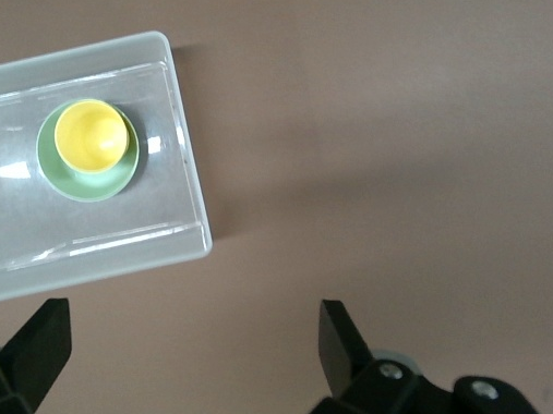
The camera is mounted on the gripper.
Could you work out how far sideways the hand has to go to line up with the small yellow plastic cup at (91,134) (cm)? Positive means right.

-14.0

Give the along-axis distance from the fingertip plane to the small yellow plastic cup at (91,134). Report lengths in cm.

32.8

